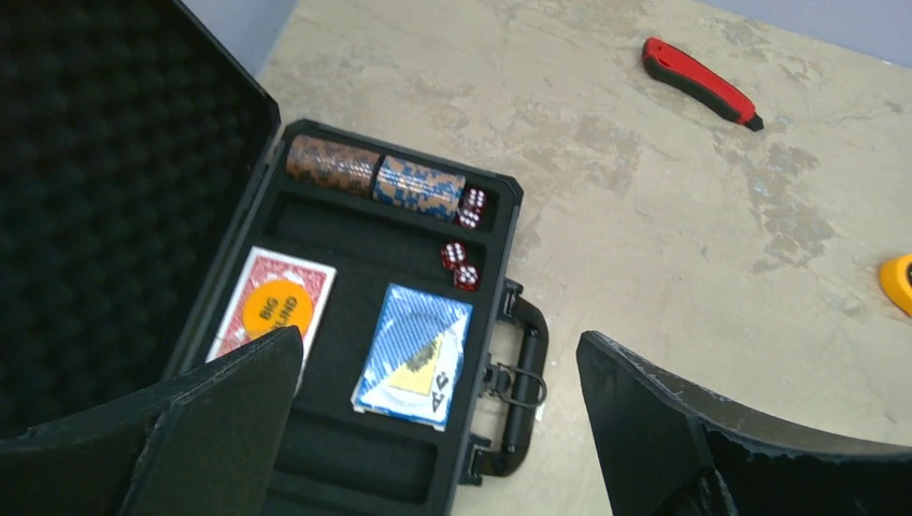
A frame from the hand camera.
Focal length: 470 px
Prompt: Where's the brown chip roll at pixel 333,166 relative to the claw, left or right?
Response: Left

Prompt: how far the case at pixel 150,187 from gripper fingers
In m, please.
Response: 0.267 m

Prompt: How far must the jaws travel forward to reach the level of the brown chip roll at pixel 333,166, in m?
Response: 0.220 m

